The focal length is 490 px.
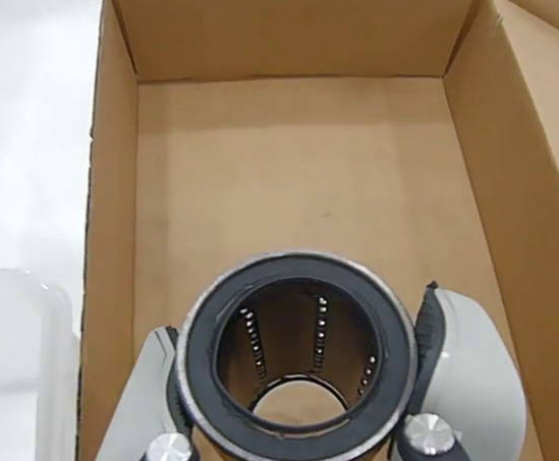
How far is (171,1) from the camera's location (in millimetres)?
297

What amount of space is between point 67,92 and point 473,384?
1.066 feet

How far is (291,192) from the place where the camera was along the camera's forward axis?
0.975 feet

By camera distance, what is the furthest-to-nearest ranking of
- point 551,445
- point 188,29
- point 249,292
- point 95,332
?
point 188,29, point 551,445, point 95,332, point 249,292

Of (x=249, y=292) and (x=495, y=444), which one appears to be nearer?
(x=495, y=444)

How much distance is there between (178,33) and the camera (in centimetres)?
31.2

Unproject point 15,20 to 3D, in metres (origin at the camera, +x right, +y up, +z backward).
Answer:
(-0.181, 0.142, -0.373)

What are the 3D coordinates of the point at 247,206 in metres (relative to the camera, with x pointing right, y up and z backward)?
(-0.019, 0.013, -0.292)

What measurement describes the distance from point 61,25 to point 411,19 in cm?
23.6

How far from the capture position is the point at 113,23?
0.29m

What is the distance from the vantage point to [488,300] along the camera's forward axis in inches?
10.34

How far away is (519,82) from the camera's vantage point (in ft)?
0.86

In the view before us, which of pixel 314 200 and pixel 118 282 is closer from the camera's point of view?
pixel 118 282

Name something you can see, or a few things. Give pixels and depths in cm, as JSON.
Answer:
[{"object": "cylindrical bearing", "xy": [290, 439], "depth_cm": 9.4}]

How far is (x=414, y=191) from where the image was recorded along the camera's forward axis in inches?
11.80

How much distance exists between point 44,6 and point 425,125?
277 millimetres

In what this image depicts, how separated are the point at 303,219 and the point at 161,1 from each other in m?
0.14

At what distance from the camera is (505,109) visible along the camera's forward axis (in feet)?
0.90
